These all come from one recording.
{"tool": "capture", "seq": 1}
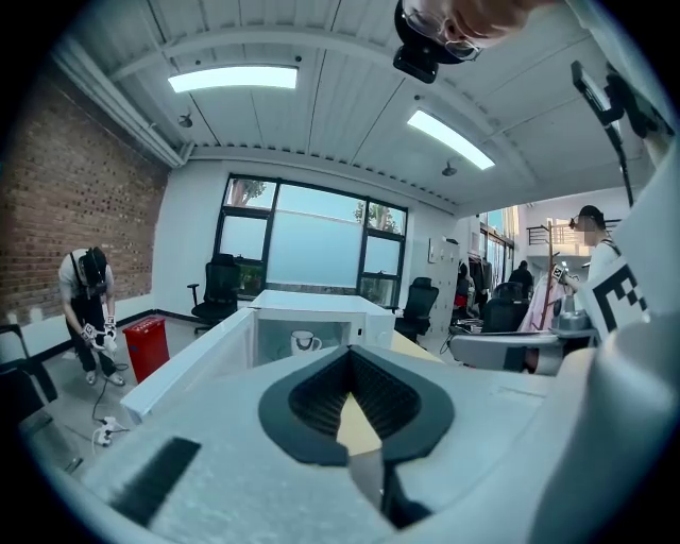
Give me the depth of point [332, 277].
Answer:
2.91 m
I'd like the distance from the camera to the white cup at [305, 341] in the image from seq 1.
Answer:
0.49 m
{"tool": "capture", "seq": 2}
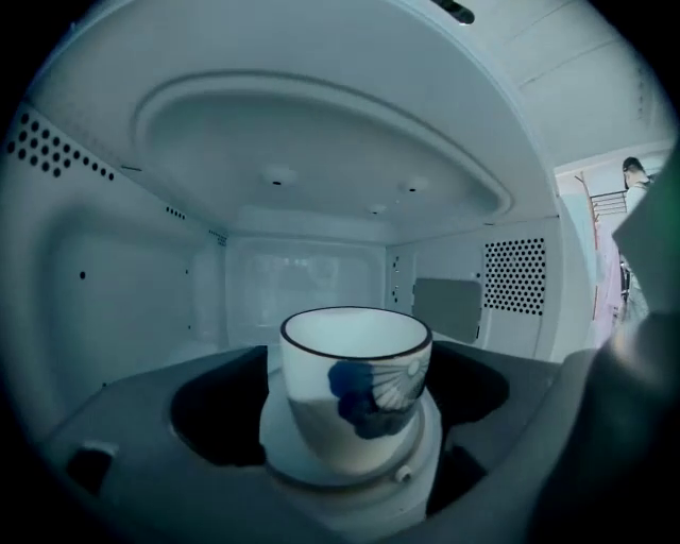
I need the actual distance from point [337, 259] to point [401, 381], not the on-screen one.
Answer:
0.26 m
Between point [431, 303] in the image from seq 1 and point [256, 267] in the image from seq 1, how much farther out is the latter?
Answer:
0.47 m
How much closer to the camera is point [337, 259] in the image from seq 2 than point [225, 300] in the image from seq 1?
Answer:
1.70 m
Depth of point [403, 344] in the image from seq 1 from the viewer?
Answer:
0.79 m
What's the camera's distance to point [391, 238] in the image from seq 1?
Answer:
3.16 m
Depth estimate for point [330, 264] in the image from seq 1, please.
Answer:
2.90 m
